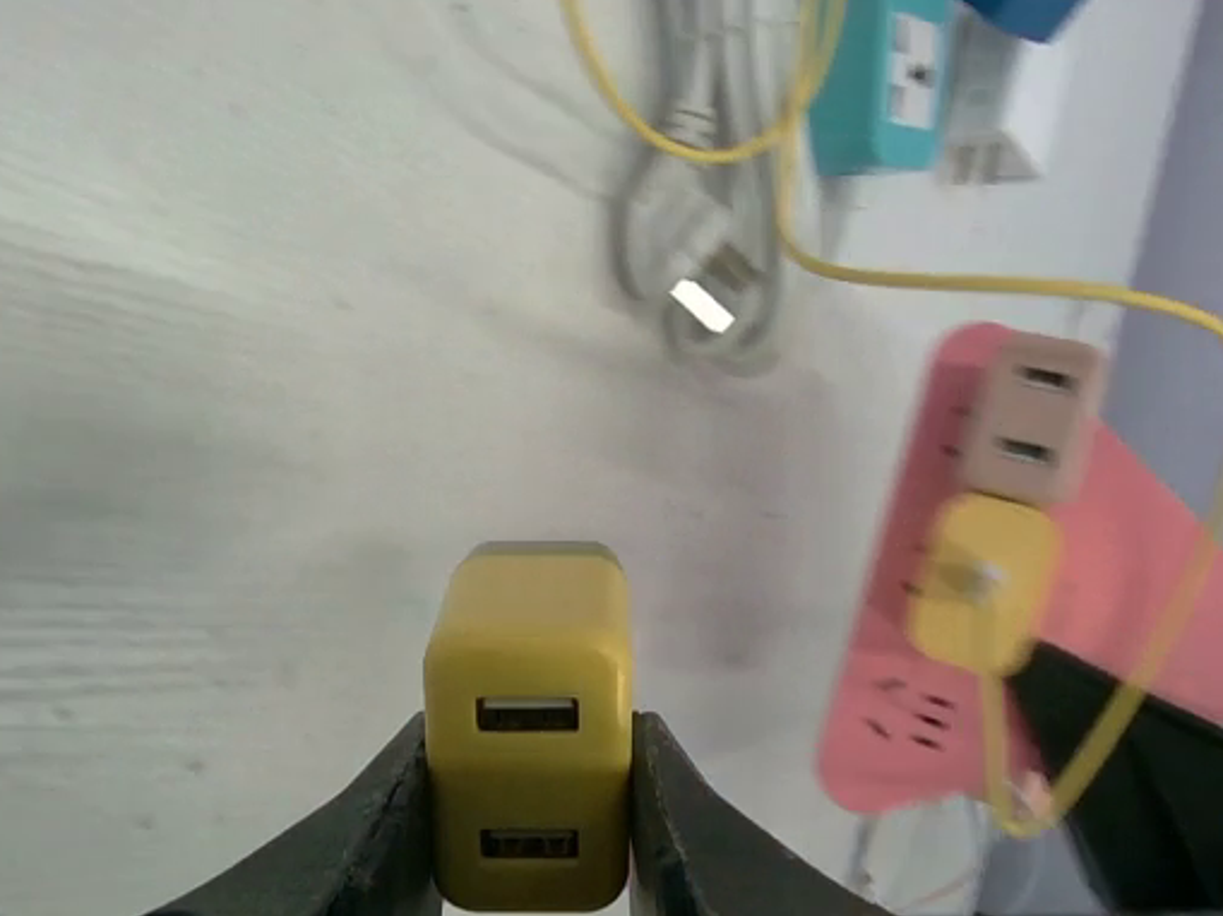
> What does the yellow plug at (527, 657) measure across?
25mm
> What is the maximum extent of the yellow plug at (527, 657)?
51mm
> Give me the depth of the yellow plug at (527, 657).
113mm
